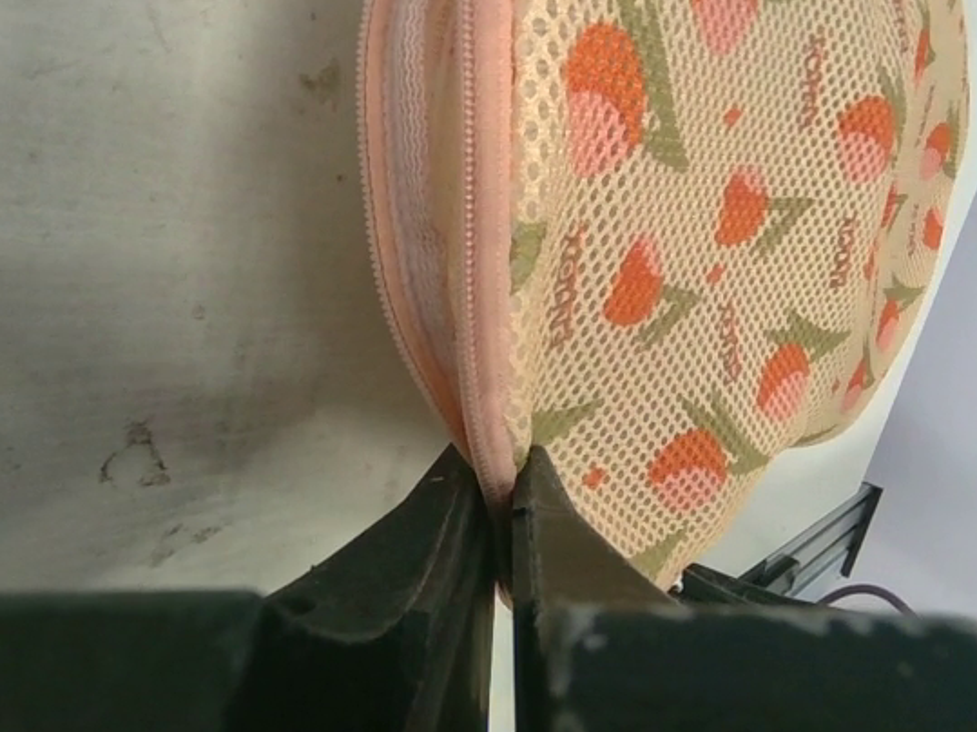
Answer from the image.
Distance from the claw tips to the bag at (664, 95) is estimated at 76 millimetres.
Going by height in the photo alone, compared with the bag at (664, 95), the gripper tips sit lower.
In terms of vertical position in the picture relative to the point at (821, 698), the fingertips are further up.
